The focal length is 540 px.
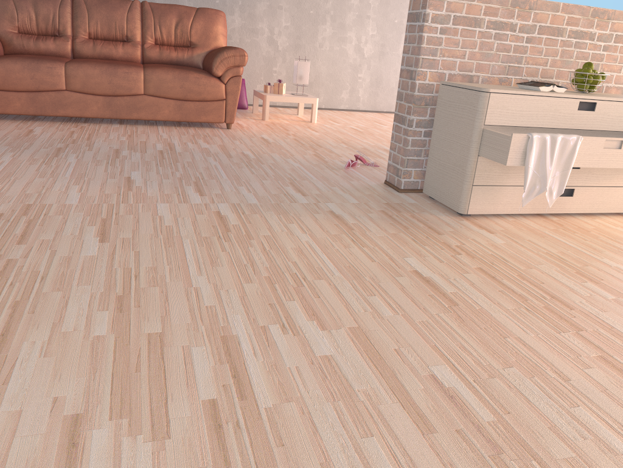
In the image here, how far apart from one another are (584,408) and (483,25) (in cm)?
217

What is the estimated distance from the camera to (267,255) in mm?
1955

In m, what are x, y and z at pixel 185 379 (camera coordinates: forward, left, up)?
(1.21, 0.28, -0.33)

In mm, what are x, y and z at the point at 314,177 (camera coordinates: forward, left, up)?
(3173, -20, 335)

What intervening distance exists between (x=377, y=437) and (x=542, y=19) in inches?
104

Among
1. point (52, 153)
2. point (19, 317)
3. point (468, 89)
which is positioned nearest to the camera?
point (19, 317)

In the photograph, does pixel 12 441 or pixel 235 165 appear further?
pixel 235 165

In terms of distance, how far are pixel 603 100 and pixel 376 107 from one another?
13.8ft

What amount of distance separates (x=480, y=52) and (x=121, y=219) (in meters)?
2.00

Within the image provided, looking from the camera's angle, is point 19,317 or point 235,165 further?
point 235,165

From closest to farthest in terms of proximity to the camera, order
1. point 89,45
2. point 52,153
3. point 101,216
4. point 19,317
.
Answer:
1. point 19,317
2. point 101,216
3. point 52,153
4. point 89,45

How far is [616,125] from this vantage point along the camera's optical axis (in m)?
2.71

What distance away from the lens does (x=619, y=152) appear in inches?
98.6

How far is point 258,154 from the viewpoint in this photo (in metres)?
3.65

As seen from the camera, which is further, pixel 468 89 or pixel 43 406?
pixel 468 89

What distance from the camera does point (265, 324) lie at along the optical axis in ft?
4.86

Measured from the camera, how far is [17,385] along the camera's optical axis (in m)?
1.15

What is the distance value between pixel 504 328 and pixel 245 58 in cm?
342

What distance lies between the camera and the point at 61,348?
1.29m

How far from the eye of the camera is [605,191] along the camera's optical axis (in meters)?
2.83

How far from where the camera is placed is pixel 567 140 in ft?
7.81

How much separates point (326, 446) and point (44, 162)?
2544 mm

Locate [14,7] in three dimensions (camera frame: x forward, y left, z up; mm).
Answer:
(4386, 2411, 1837)
